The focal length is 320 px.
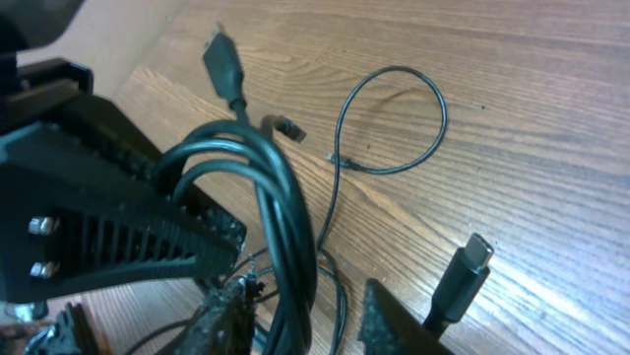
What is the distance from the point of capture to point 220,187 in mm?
439

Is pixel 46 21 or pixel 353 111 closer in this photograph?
pixel 46 21

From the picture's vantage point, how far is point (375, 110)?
0.37 m

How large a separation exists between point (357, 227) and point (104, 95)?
0.73 meters

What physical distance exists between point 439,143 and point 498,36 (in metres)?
0.13

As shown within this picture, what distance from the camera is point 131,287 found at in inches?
17.32

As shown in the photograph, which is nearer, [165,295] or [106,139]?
[106,139]

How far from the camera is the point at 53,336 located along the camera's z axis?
0.44 m

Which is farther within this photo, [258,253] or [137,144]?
[258,253]

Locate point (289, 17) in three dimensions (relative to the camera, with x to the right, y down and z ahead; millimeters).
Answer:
(-38, -266, 534)

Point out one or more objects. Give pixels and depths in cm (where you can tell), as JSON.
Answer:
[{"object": "thick plug", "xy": [471, 265], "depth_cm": 9.1}, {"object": "strands", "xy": [285, 227]}]

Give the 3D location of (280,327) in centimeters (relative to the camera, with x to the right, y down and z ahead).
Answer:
(-1.1, 5.2, 11.0)

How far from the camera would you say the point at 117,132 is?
11.5 centimetres

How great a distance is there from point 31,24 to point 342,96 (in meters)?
0.34

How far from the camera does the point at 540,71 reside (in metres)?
0.29

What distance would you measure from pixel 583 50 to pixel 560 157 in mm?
109

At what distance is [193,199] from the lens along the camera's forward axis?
0.12 m

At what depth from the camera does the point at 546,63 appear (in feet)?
0.97
